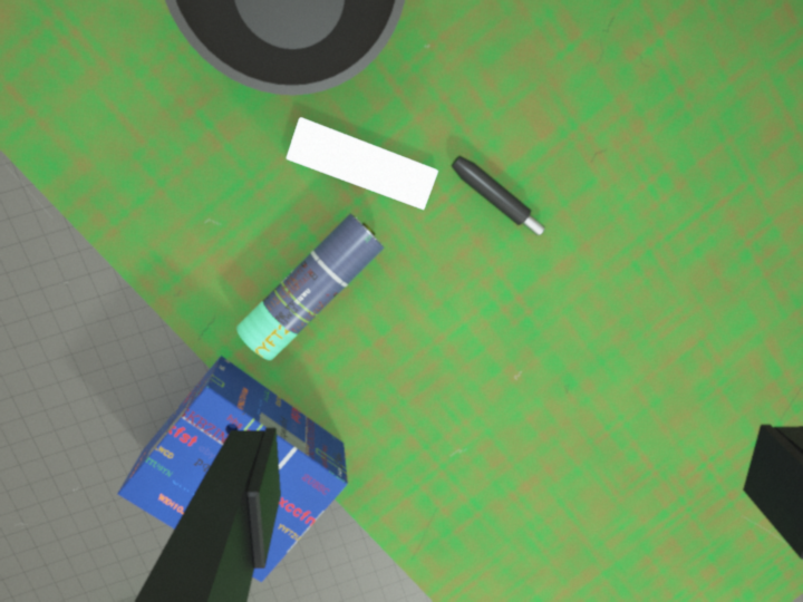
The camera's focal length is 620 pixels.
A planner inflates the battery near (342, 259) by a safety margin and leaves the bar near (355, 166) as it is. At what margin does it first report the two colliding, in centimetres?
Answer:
Approximately 1.3 cm.
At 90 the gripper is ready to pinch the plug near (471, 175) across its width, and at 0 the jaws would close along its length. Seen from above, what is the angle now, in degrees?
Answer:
Approximately 37°.
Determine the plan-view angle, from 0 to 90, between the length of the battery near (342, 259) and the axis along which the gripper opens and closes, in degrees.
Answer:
Approximately 45°.
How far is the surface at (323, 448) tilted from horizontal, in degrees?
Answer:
Approximately 90°.
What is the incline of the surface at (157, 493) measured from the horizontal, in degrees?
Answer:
Approximately 0°.
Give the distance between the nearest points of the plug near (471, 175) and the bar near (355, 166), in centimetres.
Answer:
Approximately 0.6 cm.
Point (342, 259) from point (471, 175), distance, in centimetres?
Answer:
Approximately 6.7 cm.
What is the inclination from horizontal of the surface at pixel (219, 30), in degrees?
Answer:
Approximately 59°.
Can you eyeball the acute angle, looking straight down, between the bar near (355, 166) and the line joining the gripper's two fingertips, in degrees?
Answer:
Approximately 20°.
